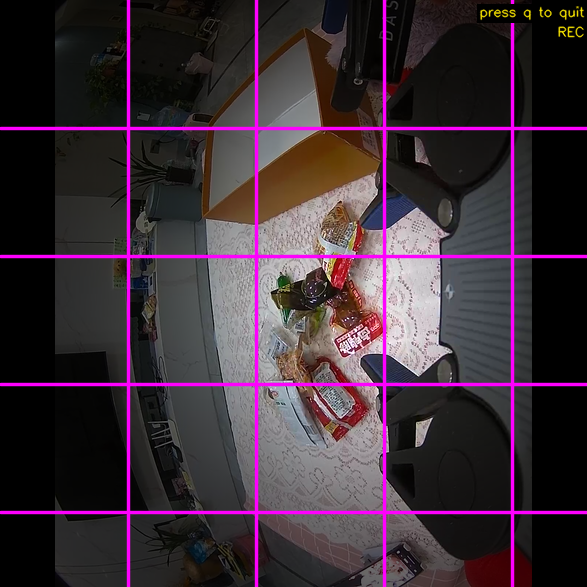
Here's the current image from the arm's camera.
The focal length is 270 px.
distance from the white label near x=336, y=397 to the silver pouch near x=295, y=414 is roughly 89mm
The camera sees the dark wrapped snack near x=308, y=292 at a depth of 350mm.
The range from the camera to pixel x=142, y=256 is 1675mm.
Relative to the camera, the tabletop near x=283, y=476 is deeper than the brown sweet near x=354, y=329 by 151mm.
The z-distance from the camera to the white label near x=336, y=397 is 345mm.
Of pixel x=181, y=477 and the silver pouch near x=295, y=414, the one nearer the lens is the silver pouch near x=295, y=414.
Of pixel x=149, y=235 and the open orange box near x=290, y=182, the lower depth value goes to the open orange box near x=290, y=182.
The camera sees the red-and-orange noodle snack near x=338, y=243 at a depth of 313mm.
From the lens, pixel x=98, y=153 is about 1608mm away.
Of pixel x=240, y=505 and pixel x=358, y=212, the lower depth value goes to pixel x=358, y=212.
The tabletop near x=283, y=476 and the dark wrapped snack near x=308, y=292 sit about 414mm from each other.
